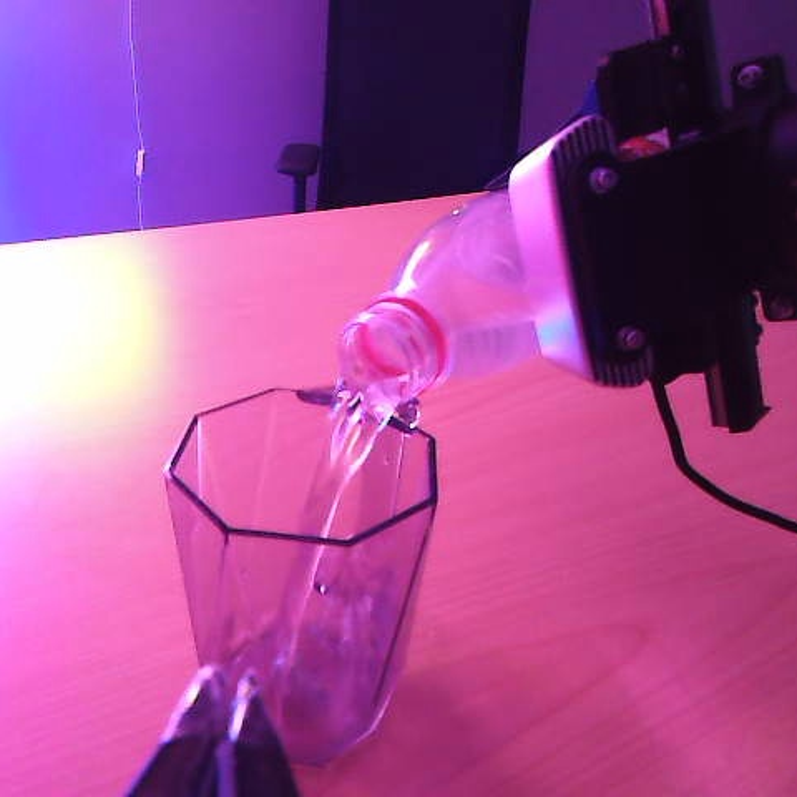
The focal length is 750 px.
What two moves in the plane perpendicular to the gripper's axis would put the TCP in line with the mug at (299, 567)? Move the gripper 0.7 cm to the right and 5.4 cm down.
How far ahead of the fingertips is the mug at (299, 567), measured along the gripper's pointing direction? I'd say 8.7 cm.
